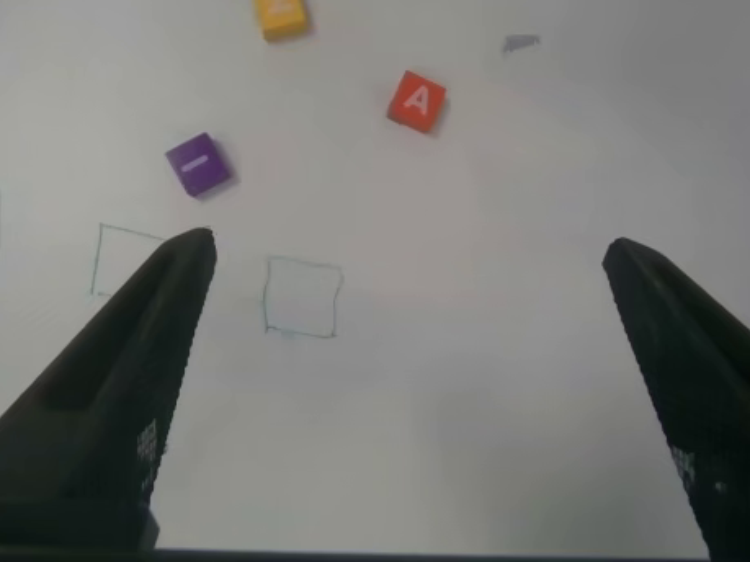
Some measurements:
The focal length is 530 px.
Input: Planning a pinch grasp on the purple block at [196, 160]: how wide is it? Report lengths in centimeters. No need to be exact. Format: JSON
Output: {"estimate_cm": 3}
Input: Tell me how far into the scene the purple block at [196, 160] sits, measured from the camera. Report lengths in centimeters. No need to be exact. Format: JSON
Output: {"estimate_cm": 34}
